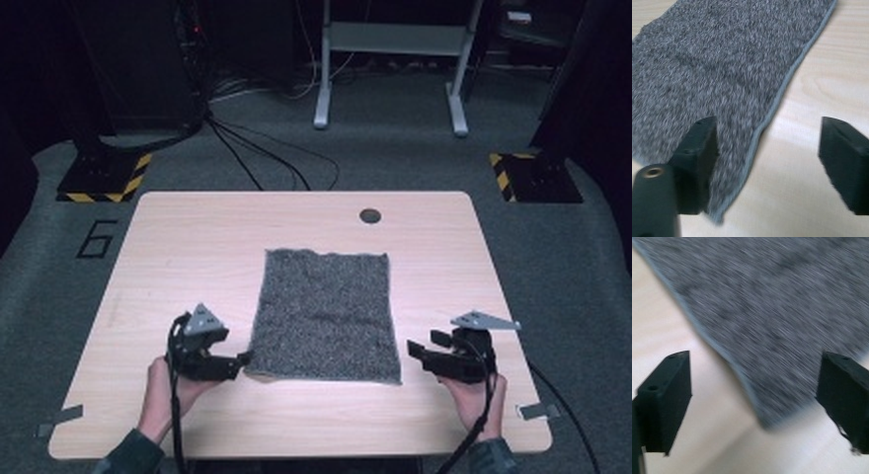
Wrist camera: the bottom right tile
<question>Check whether the distance from the camera to the cloth located at [784, 311] exceeds 50 centimeters. Return a boolean.</question>
<answer>False</answer>
<question>Check whether the distance from the camera to the spot at [835, 393] exceeds 20 centimeters. Return a boolean.</question>
<answer>False</answer>
<question>Check whether the distance from the camera to the spot at [754, 289] exceeds 9 centimeters. Return a boolean.</question>
<answer>True</answer>
<question>Check whether the distance from the camera to the spot at [766, 396] exceeds 10 centimeters. Return a boolean.</question>
<answer>True</answer>
<question>Check whether the distance from the camera to the spot at [730, 396] exceeds 30 centimeters. Return a boolean.</question>
<answer>False</answer>
<question>Check whether the distance from the camera to the spot at [807, 404] exceeds 7 centimeters. Return a boolean.</question>
<answer>True</answer>
